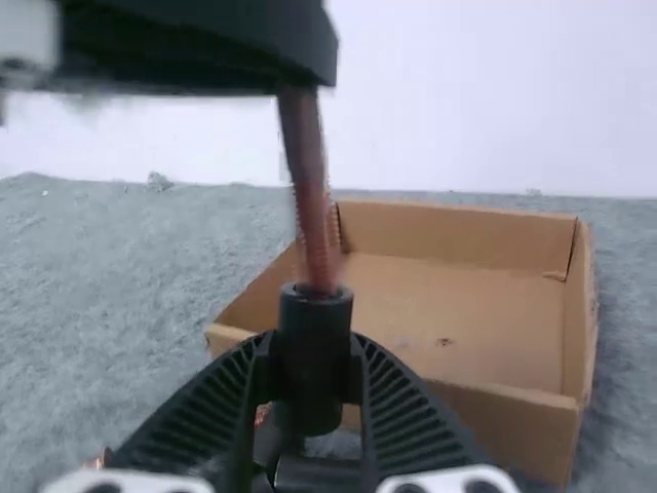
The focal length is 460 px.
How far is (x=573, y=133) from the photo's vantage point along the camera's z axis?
0.364 metres

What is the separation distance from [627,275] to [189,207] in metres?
0.370

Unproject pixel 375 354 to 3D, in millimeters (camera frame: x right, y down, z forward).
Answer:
(9, 26, 110)

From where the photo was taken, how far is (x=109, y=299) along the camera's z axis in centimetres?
31.8

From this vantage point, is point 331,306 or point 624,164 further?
point 624,164

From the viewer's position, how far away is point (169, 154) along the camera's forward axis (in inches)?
20.15

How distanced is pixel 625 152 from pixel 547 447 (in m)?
0.290

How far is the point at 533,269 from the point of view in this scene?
280 mm

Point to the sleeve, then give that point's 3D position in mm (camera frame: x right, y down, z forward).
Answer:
(313, 309), at (-6, 14, 107)

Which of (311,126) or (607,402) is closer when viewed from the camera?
(311,126)

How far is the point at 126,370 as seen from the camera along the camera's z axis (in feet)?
0.818

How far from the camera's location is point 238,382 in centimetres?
9.9

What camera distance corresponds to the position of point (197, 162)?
50.4 cm

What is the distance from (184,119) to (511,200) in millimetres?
334

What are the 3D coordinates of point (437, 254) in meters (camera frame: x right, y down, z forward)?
(0.065, 0.005, 0.303)

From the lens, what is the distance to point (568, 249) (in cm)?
26.6

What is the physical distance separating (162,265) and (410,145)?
0.760 feet

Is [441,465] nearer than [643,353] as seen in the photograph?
Yes
